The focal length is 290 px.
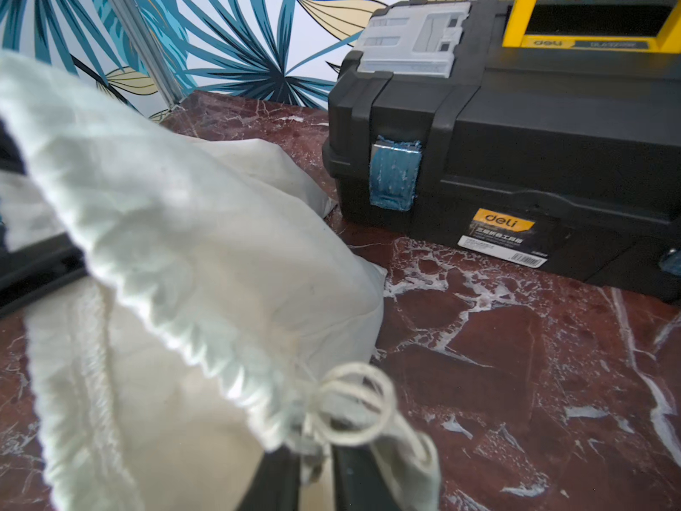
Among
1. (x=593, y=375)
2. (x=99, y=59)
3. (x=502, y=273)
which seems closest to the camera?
(x=593, y=375)

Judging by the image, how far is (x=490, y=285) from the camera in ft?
1.137

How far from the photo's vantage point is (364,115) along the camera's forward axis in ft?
0.843

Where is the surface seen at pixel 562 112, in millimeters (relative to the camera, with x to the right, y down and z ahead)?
(161, -98, 224)

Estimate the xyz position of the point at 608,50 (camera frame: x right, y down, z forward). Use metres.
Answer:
(0.211, -0.152, 0.245)

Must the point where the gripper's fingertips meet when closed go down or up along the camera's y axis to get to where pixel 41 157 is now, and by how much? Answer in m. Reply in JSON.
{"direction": "up", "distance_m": 0.065}

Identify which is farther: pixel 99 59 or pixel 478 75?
pixel 99 59

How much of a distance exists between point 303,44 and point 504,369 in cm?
51.9

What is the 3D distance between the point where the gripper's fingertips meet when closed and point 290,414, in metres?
0.023

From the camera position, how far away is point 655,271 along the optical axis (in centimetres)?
28.6

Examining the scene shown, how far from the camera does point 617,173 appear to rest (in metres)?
0.232

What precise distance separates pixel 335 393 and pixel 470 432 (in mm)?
248

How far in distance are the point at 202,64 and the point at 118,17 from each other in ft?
0.546

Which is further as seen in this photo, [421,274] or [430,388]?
[421,274]

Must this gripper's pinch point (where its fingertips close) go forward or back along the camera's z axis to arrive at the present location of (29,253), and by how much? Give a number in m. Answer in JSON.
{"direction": "back", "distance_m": 0.038}

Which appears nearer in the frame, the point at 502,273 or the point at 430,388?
the point at 430,388

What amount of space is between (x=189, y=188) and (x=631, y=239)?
0.347 meters

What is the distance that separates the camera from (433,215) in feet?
1.069

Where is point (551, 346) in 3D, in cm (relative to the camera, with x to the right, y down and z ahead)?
(21.0, 8.5, 31.0)

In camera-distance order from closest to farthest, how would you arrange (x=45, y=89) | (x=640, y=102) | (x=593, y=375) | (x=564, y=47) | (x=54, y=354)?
(x=45, y=89) → (x=54, y=354) → (x=640, y=102) → (x=564, y=47) → (x=593, y=375)

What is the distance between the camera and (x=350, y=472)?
0.065 m

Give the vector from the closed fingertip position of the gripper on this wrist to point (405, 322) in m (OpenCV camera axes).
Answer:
(0.079, 0.020, 0.234)

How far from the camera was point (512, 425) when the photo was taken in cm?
27.7

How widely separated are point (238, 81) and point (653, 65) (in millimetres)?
593

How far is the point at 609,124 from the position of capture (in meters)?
0.217

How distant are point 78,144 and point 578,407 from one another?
0.382 metres

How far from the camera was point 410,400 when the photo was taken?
0.954ft
